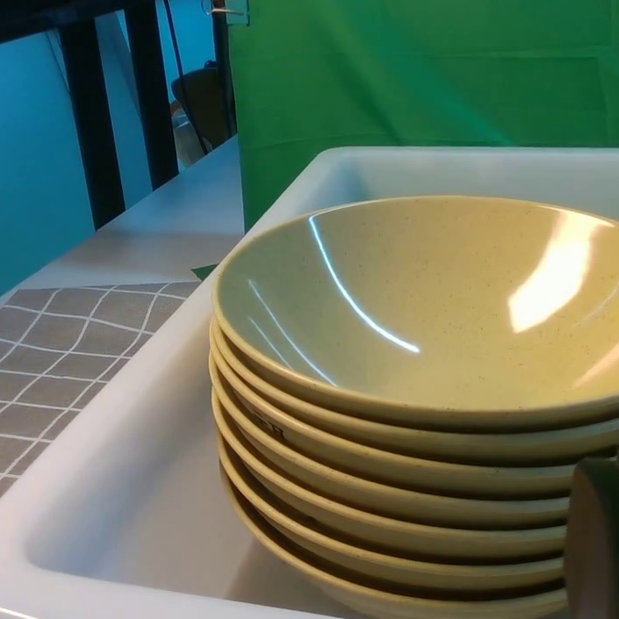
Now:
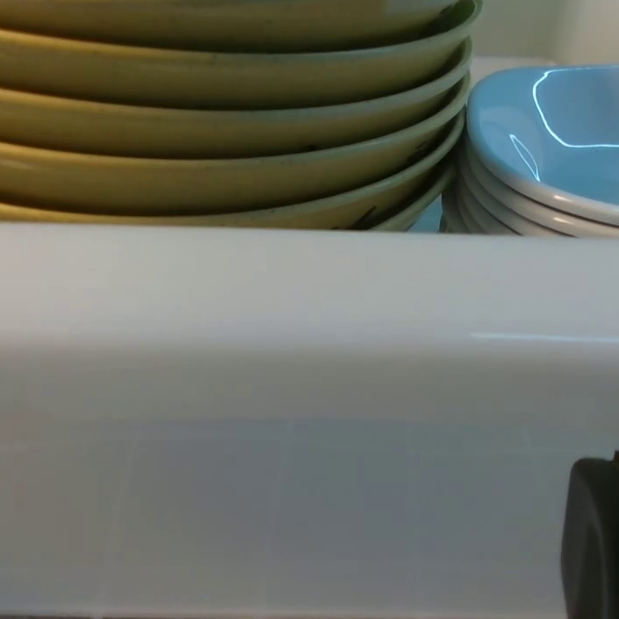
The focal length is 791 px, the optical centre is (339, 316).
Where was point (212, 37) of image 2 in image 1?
[495, 457]
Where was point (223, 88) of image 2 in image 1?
[499, 489]
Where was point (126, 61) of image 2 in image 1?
[438, 471]
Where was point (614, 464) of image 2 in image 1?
on the gripper
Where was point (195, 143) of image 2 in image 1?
[476, 522]
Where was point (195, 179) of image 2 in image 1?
[474, 547]
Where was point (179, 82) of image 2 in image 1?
[470, 484]
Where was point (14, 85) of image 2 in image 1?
[361, 474]
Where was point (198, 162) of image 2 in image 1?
[477, 536]
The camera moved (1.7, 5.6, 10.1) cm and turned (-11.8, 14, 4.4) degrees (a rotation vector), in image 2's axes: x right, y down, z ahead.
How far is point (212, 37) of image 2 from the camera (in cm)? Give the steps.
Same point in image 1: (495, 457)
Lens distortion: small
Without the rotation = (495, 457) rotated by (11.8, -14, -4.4) degrees = (302, 286)
Parallax in y = 286 − 37 = 249 px
Pixels from centre = 286 − 316 = -30 px
Depth = (focal length × move down − pixels from centre × move ahead) / parallax = (791 × 5.6 − (-30) × 10.1) / 249 = (4429.6 − (-303)) / 249 = 4732.6 / 249 = 19.0 cm
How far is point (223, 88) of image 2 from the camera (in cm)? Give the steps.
Same point in image 1: (499, 489)
Lens distortion: small
Without the rotation = (499, 489) rotated by (11.8, -14, -4.4) degrees = (308, 316)
Parallax in y = 316 − 88 = 228 px
Pixels from centre = 316 − 316 = 0 px
Depth = (focal length × move down − pixels from centre × move ahead) / parallax = (791 × 5.6 − 0 × 10.1) / 228 = (4429.6 − 0) / 228 = 4429.6 / 228 = 19.4 cm
